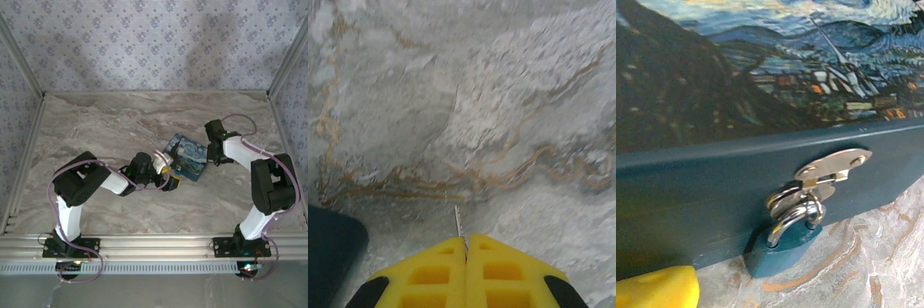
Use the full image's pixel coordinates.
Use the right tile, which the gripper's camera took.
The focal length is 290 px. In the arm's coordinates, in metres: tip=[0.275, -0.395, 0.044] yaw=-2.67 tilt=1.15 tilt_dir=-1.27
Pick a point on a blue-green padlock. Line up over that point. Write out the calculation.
Blue-green padlock: at (784, 249)
Where the gripper would land: (794, 302)
Gap right in the picture ≈ -0.011 m
Gap up in the picture ≈ 0.009 m
Picture right, in the arm's axes = (cos(yaw), sin(yaw)) = (cos(-2.67), sin(-2.67)) = (-0.891, -0.454)
Picture up, in the arm's axes = (-sin(yaw), cos(yaw)) = (0.454, -0.891)
Move = gap right * picture right + gap up * picture up = -0.011 * (-0.891, -0.454) + 0.009 * (0.454, -0.891) = (0.014, -0.003) m
New position = tip + move = (0.275, -0.395) + (0.014, -0.003) = (0.289, -0.398) m
Length of the move = sqrt(0.014^2 + (-0.003)^2) = 0.014 m
Lined up before moving (within 0.02 m)? 0.014 < 0.02, so yes
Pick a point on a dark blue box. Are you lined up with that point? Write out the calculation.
Dark blue box: at (664, 200)
Where the gripper would land: (794, 302)
Gap right in the picture ≈ -0.045 m
Gap up in the picture ≈ -0.001 m
Picture right, in the arm's axes = (cos(yaw), sin(yaw)) = (cos(-2.67), sin(-2.67)) = (-0.891, -0.454)
Picture up, in the arm's axes = (-sin(yaw), cos(yaw)) = (0.454, -0.891)
Move = gap right * picture right + gap up * picture up = -0.045 * (-0.891, -0.454) + (-0.001) * (0.454, -0.891) = (0.040, 0.021) m
New position = tip + move = (0.275, -0.395) + (0.040, 0.021) = (0.315, -0.374) m
Length of the move = sqrt(0.040^2 + 0.021^2) = 0.045 m
Lined up (within 0.02 m)? 0.045 >= 0.02, so no
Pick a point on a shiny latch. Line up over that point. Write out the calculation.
Shiny latch: at (833, 166)
Where the gripper would land: (794, 302)
Gap right in the picture ≈ -0.009 m, after correcting for the viewing angle (in raw pixels, the point is right of the landing spot)
Gap up in the picture ≈ 0.017 m
Picture right, in the arm's axes = (cos(yaw), sin(yaw)) = (cos(-2.67), sin(-2.67)) = (-0.891, -0.454)
Picture up, in the arm's axes = (-sin(yaw), cos(yaw)) = (0.454, -0.891)
Move = gap right * picture right + gap up * picture up = -0.009 * (-0.891, -0.454) + 0.017 * (0.454, -0.891) = (0.016, -0.011) m
New position = tip + move = (0.275, -0.395) + (0.016, -0.011) = (0.291, -0.406) m
Length of the move = sqrt(0.016^2 + (-0.011)^2) = 0.019 m
Lined up before moving (within 0.02 m)? 0.019 < 0.02, so yes
